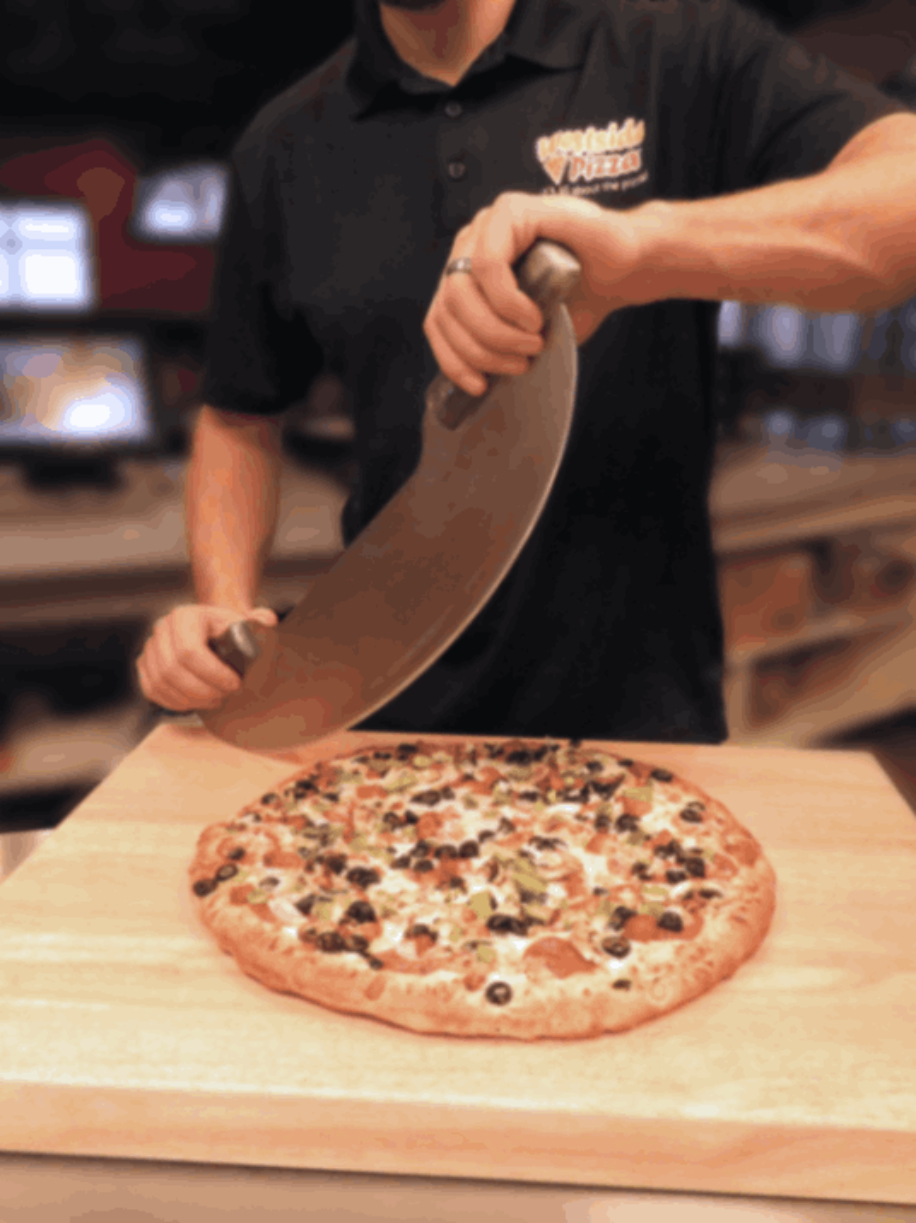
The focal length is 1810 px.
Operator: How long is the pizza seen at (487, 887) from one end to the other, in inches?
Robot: 14.2 inches.
